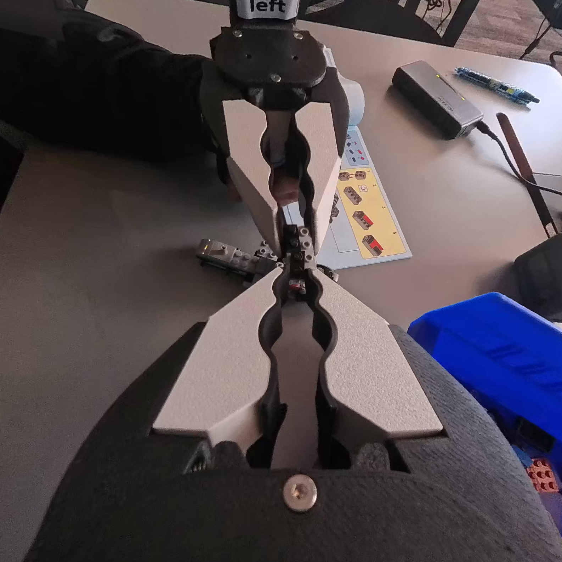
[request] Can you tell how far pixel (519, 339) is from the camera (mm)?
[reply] 179
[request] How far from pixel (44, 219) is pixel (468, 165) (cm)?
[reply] 48.1
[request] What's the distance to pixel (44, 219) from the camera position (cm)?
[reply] 27.6
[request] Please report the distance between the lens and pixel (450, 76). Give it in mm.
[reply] 454
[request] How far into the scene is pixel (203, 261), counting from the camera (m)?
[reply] 0.265
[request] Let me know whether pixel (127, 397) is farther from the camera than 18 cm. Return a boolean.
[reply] false
